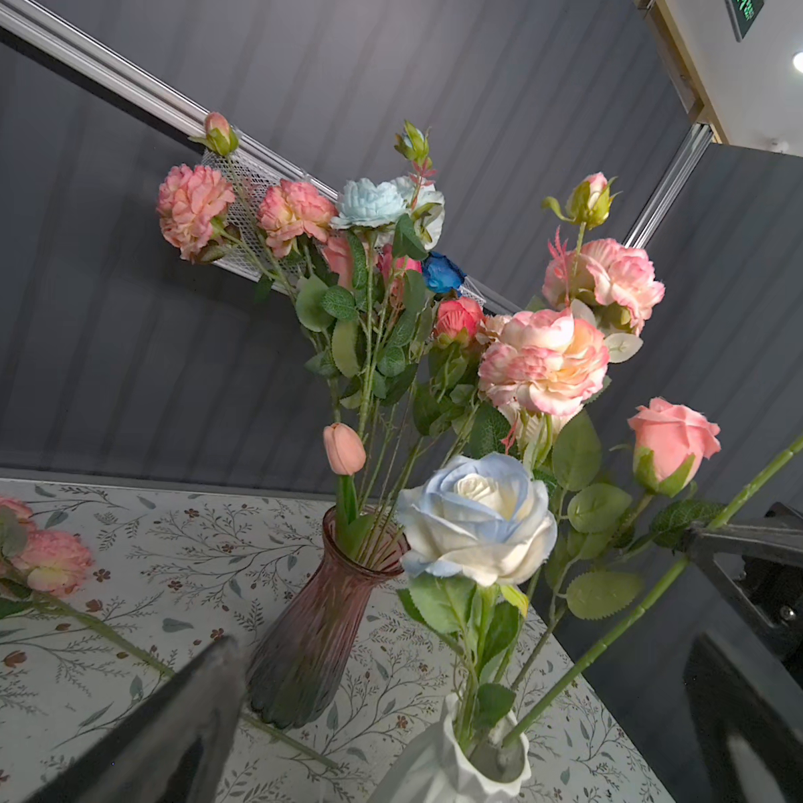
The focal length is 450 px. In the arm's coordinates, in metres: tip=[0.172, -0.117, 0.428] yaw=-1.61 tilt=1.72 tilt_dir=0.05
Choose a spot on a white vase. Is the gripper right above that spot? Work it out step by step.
White vase: at (430, 776)
Going straight down, the gripper lands: below the picture
Gap right in the picture ≈ 0.095 m
Gap up in the picture ≈ 0.147 m
Picture right, in the arm's axes = (cos(yaw), sin(yaw)) = (cos(-1.61), sin(-1.61)) = (-0.039, -0.999)
Picture up, in the arm's axes = (-sin(yaw), cos(yaw)) = (0.999, -0.039)
Move = gap right × picture right + gap up × picture up = 0.095 × (-0.039, -0.999) + 0.147 × (0.999, -0.039) = (0.143, -0.101) m
New position = tip + move = (0.172, -0.117) + (0.143, -0.101) = (0.315, -0.218) m
Length of the move = √(0.143² + (-0.101)²) = 0.175 m
Lined up (within 0.02 m)? 0.175 ≥ 0.02, so no
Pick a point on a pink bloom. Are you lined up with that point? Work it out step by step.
Pink bloom: at (193, 199)
Going straight down, the gripper lands: below the picture
Gap right in the picture ≈ -0.257 m
Gap up in the picture ≈ 0.338 m
Picture right, in the arm's axes = (cos(yaw), sin(yaw)) = (cos(-1.61), sin(-1.61)) = (-0.039, -0.999)
Picture up, in the arm's axes = (-sin(yaw), cos(yaw)) = (0.999, -0.039)
Move = gap right × picture right + gap up × picture up = -0.257 × (-0.039, -0.999) + 0.338 × (0.999, -0.039) = (0.348, 0.244) m
New position = tip + move = (0.172, -0.117) + (0.348, 0.244) = (0.520, 0.127) m
Length of the move = √(0.348² + 0.244²) = 0.425 m
Lined up (within 0.02 m)? 0.425 ≥ 0.02, so no
